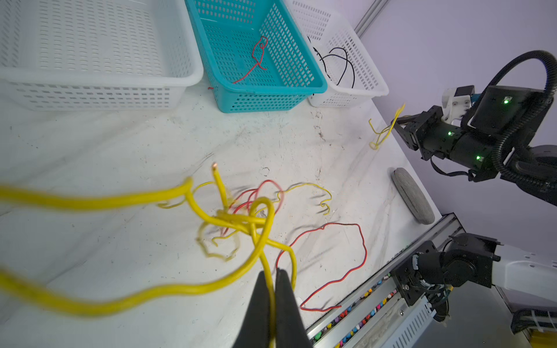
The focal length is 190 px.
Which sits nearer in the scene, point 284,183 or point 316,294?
point 316,294

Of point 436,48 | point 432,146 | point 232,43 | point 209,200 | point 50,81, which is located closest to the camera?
point 50,81

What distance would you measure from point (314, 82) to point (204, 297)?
0.45m

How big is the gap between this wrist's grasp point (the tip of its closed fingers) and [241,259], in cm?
24.5

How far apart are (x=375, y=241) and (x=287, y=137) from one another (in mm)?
312

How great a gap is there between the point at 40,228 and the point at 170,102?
0.23m

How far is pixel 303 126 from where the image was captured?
0.52m

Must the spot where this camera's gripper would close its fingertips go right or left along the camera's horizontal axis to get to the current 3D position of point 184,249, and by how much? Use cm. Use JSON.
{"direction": "left", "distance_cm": 13.1}

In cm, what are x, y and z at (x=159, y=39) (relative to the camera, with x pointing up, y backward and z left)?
(26.2, -41.6, 24.2)

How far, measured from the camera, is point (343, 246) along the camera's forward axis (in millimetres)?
413

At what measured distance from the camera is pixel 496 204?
58.0cm

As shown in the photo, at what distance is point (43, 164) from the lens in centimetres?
26.3

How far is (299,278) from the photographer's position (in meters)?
0.35

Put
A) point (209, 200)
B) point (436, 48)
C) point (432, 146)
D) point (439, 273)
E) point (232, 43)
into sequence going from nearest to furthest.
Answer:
point (209, 200) < point (432, 146) < point (439, 273) < point (232, 43) < point (436, 48)

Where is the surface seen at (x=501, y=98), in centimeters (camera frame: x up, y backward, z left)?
(10.2, -29.1, -33.9)

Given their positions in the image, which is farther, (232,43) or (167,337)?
(232,43)

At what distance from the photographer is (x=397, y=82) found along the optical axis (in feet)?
2.39

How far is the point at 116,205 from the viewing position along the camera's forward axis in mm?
277

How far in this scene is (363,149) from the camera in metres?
0.59

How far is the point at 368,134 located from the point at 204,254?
58.2 cm

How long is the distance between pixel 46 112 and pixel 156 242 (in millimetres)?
243

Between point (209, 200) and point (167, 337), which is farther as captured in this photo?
point (209, 200)

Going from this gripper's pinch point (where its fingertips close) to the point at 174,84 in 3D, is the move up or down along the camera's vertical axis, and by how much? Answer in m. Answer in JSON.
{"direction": "up", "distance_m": 0.166}

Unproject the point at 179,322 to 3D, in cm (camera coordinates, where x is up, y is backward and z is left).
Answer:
(-18.5, -25.6, 12.3)

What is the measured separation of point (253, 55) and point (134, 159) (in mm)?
400

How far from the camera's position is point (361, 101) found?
60.5cm

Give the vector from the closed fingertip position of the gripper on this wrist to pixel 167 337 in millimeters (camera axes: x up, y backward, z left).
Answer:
(-144, -152, 132)
